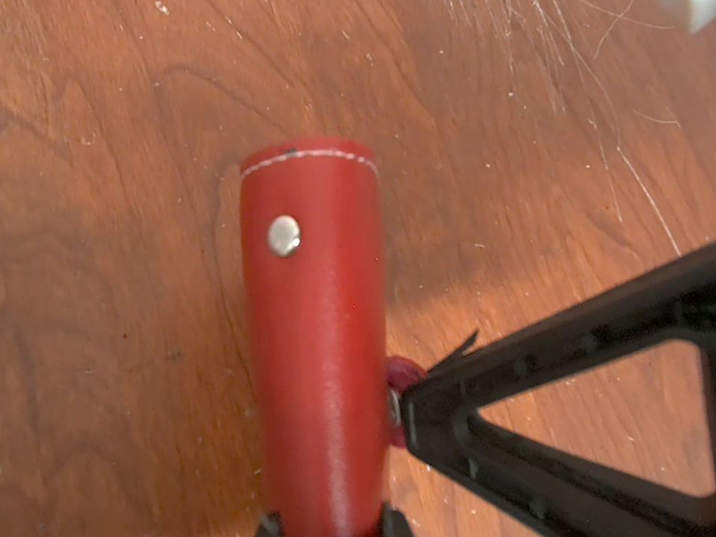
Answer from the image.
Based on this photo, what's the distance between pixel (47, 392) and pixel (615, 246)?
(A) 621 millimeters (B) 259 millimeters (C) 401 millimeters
B

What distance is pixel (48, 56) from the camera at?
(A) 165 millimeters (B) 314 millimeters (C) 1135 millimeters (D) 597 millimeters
A

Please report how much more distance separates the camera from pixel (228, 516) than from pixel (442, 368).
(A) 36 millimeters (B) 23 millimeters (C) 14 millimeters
A

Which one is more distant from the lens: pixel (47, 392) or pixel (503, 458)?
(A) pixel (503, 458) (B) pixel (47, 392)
B

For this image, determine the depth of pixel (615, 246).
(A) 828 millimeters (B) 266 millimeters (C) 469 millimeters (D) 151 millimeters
B

